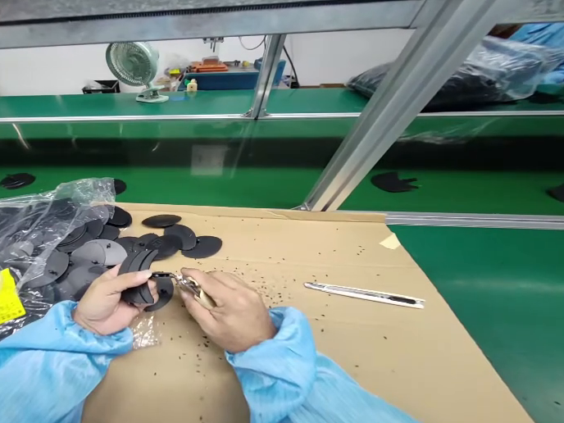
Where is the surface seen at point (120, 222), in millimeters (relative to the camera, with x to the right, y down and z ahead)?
(-276, 31, 407)

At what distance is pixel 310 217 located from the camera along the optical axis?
552mm

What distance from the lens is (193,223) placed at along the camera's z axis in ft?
1.55

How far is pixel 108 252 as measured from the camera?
1.109ft

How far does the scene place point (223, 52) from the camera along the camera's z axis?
1.94 metres

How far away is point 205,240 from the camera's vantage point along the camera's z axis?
444mm

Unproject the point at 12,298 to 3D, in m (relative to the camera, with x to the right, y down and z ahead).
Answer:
(-0.318, 0.152, 0.222)

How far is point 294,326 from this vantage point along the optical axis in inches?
11.57

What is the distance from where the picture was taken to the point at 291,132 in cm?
107.3

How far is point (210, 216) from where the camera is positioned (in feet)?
1.66

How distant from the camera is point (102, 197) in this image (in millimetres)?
429
